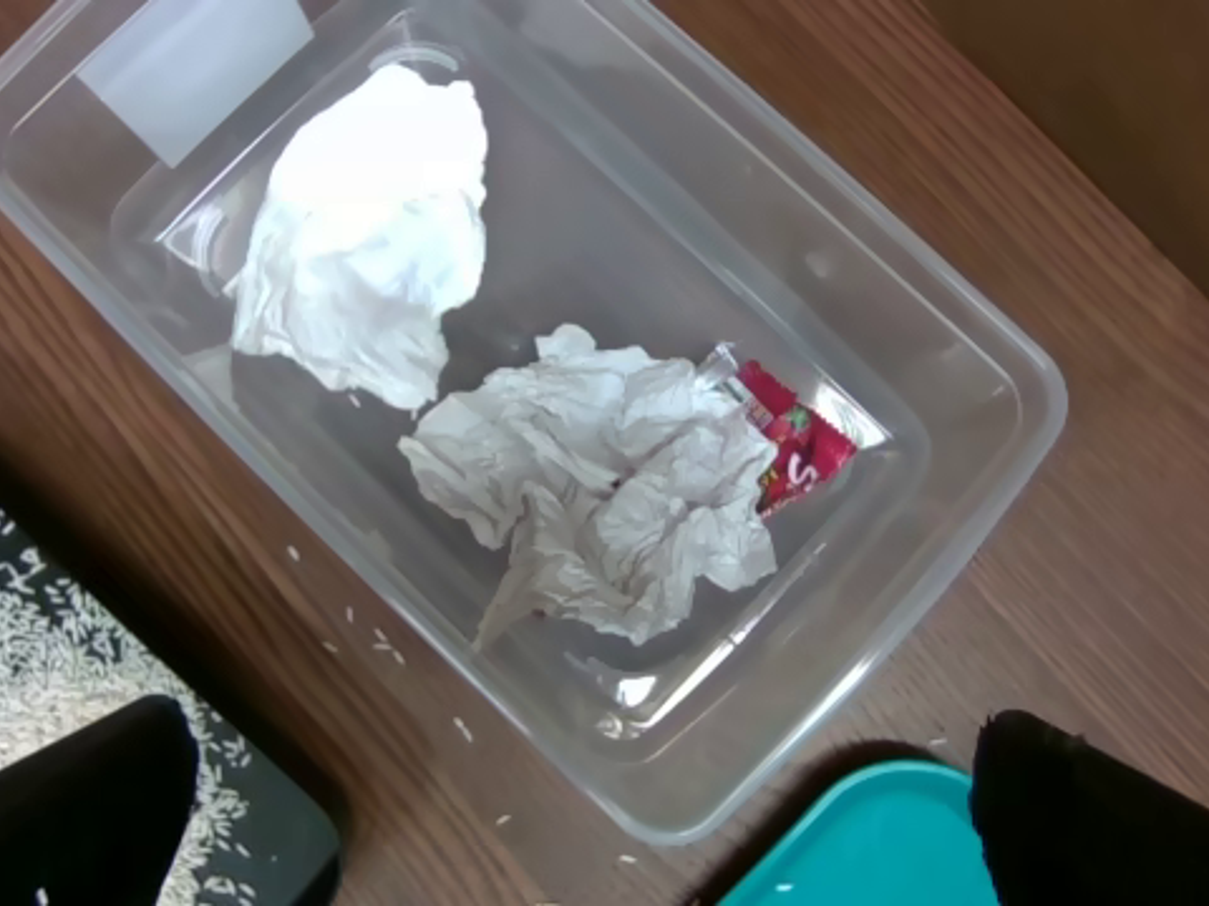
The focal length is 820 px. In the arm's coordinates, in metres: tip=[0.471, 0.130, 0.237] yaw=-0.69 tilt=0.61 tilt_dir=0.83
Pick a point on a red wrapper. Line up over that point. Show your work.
Red wrapper: pixel (802, 441)
Spot straight below the gripper: (562, 631)
Error right in the image ≈ 0.086 m
Error up in the image ≈ 0.070 m
Image right, in the arm's axes = (cos(yaw), sin(yaw)) = (cos(-0.69), sin(-0.69)) = (0.771, -0.637)
Image up, in the arm's axes = (-sin(yaw), cos(yaw)) = (0.637, 0.771)
Move = error right × image right + error up × image up = 0.086 × (0.771, -0.637) + 0.070 × (0.637, 0.771) = (0.111, -0.001) m
New position = tip + move = (0.471, 0.130) + (0.111, -0.001) = (0.582, 0.129) m
Length of the move = √(0.111² + (-0.001)²) = 0.111 m
Already lined up (within 0.02 m)? 0.111 ≥ 0.02, so no
